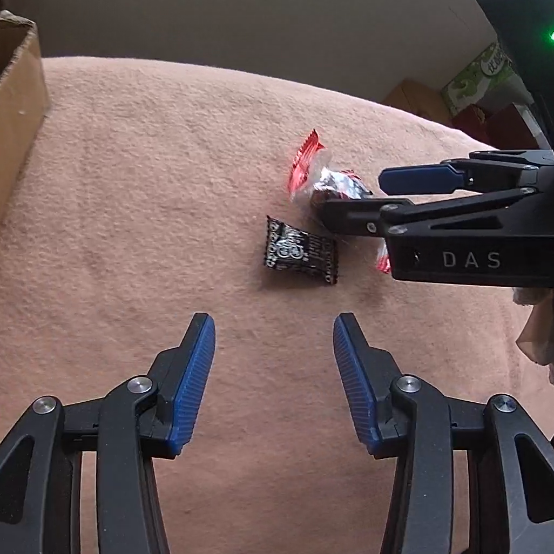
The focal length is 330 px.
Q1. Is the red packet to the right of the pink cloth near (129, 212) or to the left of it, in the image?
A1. Right

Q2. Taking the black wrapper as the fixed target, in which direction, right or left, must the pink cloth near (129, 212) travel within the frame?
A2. Right

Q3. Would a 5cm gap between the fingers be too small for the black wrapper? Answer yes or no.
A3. No

